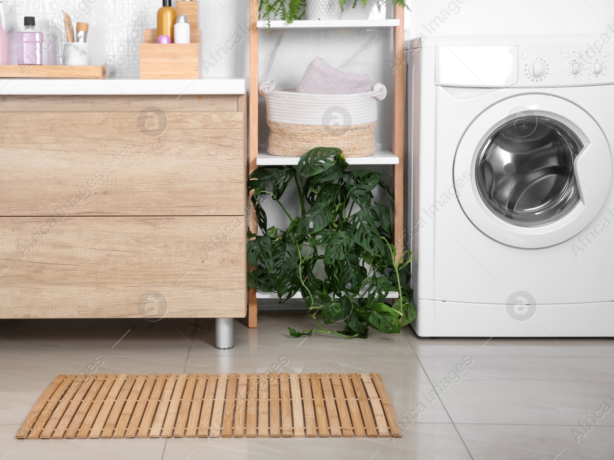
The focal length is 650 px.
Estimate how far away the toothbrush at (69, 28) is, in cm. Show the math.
Opposite edges: (64, 11), (69, 42)
Physical size parallel to the image plane ≈ 10.0 cm
Size in the image = √((69 − 64)² + (42 − 11)²) = 31 px
Depth = focal length × physical size / size in the image = 650 × 10.0 / 31 = 209.7 cm
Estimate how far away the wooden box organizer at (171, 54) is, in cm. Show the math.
Opposite edges: (175, 1), (175, 79)
Physical size parallel to the image plane ≈ 22.2 cm
Size in the image = 79 − 1 = 78 px
Depth = focal length × physical size / size in the image = 650 × 22.2 / 78 = 185.0 cm
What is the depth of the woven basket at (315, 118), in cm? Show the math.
Opposite edges: (259, 90), (386, 94)
Physical size parallel to the image plane ≈ 37.2 cm
Size in the image = √((386 − 259)² + (94 − 90)²) = 127 px
Depth = focal length × physical size / size in the image = 650 × 37.2 / 127 = 190.4 cm
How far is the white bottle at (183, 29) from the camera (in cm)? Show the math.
Opposite edges: (182, 14), (182, 43)
Physical size parallel to the image plane ≈ 8.4 cm
Size in the image = 43 − 14 = 29 px
Depth = focal length × physical size / size in the image = 650 × 8.4 / 29 = 188.3 cm
